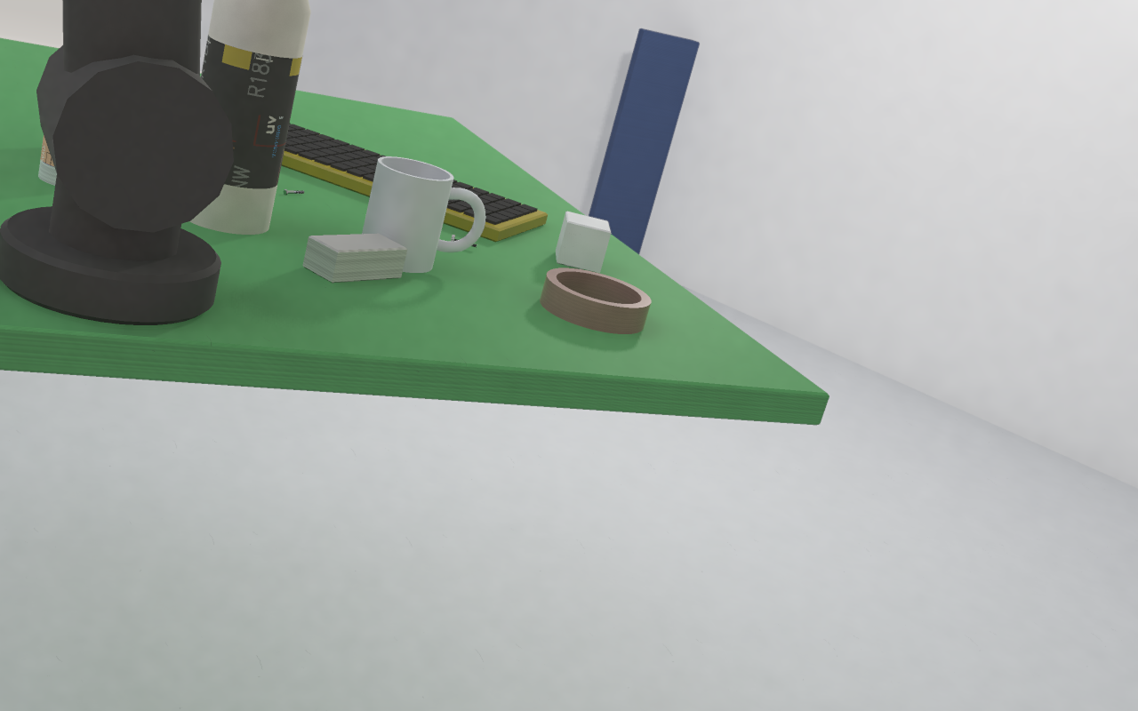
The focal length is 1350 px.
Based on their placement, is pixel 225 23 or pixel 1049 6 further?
pixel 1049 6

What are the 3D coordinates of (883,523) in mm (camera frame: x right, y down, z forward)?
(689, 367, 2967)

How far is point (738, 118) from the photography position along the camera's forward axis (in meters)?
4.263

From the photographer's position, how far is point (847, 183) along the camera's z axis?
407.1cm

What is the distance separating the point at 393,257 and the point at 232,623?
1034 mm

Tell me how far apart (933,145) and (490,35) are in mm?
1693

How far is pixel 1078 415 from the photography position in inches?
147.43

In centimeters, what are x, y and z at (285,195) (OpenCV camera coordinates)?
(-26.6, -15.0, 127.1)

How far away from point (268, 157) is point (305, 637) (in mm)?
1047

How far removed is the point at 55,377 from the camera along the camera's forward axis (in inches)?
101.40

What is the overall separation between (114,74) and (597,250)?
564 mm

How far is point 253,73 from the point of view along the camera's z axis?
3.522ft

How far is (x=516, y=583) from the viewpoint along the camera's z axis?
7.508ft

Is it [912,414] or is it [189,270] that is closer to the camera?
[189,270]

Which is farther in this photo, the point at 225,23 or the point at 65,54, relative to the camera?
the point at 225,23

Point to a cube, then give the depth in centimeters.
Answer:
[582,242], 128.8 centimeters

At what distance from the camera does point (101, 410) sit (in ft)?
8.188

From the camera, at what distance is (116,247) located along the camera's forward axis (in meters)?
0.880
